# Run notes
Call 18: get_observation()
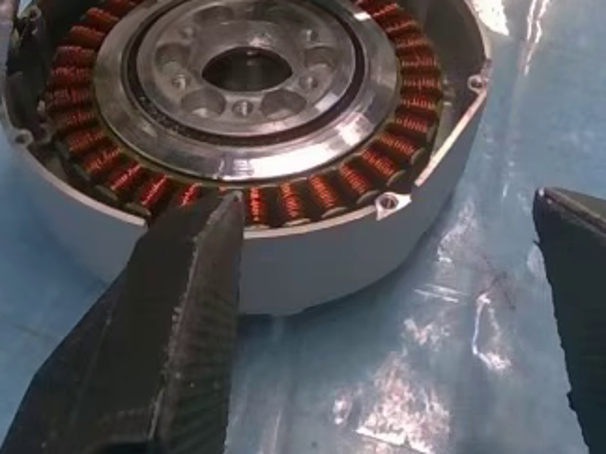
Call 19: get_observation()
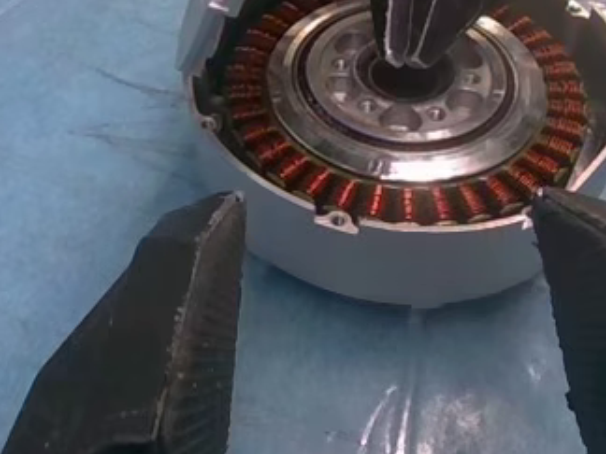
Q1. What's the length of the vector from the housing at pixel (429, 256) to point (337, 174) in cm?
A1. Roughly 2.4 cm.

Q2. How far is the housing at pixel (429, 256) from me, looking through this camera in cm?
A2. Roughly 13.5 cm.

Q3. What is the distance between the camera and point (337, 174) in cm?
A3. Roughly 14.4 cm.

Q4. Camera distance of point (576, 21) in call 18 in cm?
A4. Roughly 19.1 cm.

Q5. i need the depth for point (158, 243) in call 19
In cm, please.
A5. Roughly 8.4 cm.

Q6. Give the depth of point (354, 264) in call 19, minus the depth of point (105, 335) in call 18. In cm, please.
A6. 6.8 cm.

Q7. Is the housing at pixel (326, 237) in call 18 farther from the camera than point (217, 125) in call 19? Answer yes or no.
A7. No.

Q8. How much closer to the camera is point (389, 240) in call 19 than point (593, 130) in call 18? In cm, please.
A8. 3.2 cm.

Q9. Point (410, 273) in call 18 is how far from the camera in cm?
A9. Roughly 14.0 cm.

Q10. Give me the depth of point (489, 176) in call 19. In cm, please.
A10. Roughly 14.4 cm.

